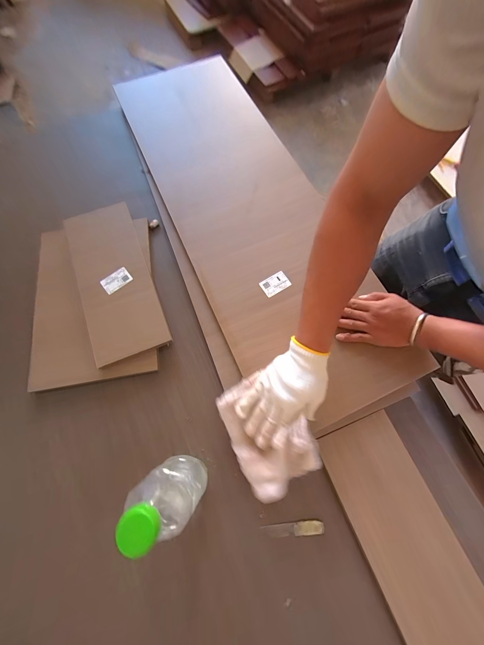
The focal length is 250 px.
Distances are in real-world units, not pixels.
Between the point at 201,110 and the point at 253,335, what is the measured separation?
3.000 ft

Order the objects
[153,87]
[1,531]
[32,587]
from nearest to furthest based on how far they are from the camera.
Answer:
1. [32,587]
2. [1,531]
3. [153,87]

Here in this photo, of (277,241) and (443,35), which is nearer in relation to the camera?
(443,35)

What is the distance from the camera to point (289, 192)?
1.961 ft

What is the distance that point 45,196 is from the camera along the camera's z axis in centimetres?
85.2

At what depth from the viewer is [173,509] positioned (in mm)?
338

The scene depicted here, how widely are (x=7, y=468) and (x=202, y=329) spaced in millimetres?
551

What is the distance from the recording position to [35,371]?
0.498 m

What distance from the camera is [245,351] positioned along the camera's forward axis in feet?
1.606

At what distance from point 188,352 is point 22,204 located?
2.774 feet

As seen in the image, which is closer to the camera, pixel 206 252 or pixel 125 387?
pixel 125 387

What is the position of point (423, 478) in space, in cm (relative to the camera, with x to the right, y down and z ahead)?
(35.6, 30.6, 48.6)

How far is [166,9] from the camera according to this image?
173.8cm

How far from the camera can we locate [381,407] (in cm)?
47.0

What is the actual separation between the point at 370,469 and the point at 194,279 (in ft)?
1.829

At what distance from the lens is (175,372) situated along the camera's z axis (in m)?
0.511

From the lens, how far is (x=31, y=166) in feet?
2.509

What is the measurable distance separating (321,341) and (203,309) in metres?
0.249

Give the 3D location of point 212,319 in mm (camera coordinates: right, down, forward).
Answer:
(-64, -6, 527)

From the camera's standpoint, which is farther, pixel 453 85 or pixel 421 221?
pixel 421 221

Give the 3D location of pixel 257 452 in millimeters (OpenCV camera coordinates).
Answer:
(27, 221, 421)

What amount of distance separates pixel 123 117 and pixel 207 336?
665 mm

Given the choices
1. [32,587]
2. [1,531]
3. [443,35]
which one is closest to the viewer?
[443,35]
